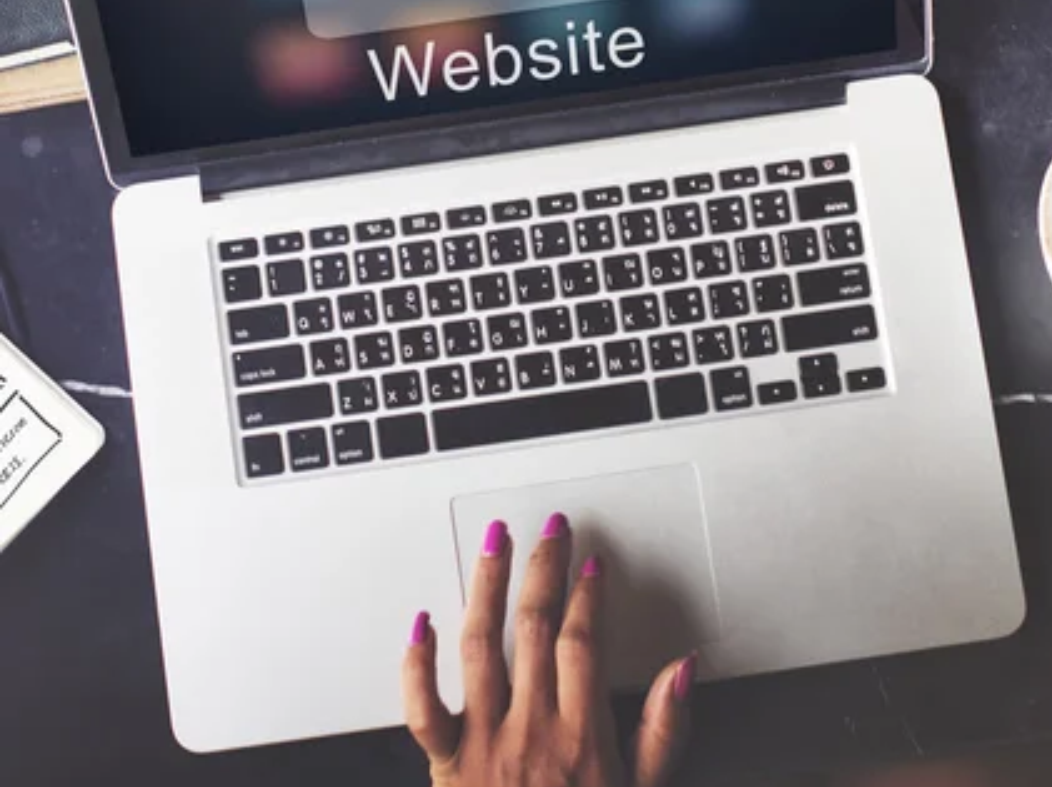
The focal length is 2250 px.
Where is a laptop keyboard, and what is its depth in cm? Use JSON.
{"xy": [550, 316], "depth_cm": 93.1}
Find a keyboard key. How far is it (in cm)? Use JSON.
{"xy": [540, 415], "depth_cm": 92.7}
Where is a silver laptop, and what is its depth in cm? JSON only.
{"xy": [533, 183], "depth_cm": 94.1}
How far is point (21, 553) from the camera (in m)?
0.95
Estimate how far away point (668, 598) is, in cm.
92.8
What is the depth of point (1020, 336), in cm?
96.0
